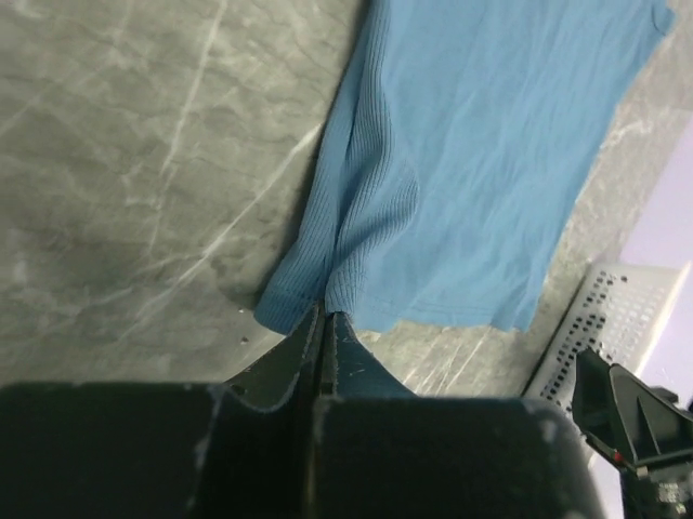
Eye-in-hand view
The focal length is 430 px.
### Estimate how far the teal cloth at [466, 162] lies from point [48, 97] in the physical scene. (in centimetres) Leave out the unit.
21.0

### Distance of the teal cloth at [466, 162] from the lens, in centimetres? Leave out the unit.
25.2

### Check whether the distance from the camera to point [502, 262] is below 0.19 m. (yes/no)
No.

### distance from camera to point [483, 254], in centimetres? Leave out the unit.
31.4

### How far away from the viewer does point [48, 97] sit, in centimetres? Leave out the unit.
10.1

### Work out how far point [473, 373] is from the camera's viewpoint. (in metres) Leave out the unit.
0.409

